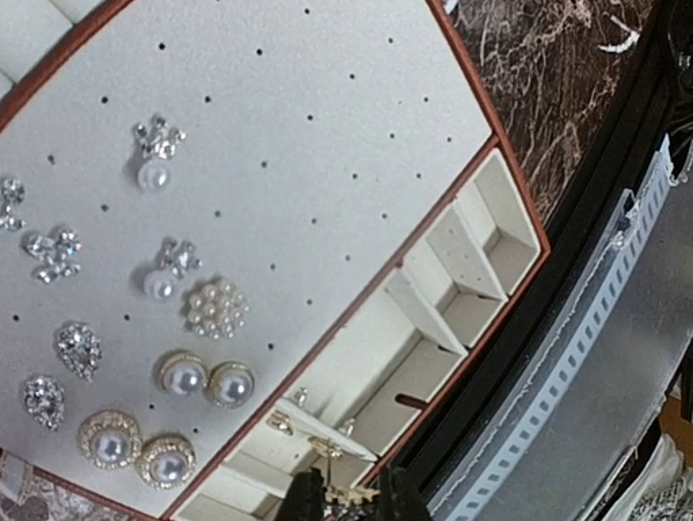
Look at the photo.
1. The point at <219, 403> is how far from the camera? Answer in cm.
10.4 centimetres
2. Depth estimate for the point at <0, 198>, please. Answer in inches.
2.6 inches
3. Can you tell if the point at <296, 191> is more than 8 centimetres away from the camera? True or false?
true
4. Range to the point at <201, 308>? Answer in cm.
9.4 centimetres
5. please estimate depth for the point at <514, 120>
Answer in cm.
17.0 centimetres
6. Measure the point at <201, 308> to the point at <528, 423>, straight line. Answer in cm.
23.3 centimetres
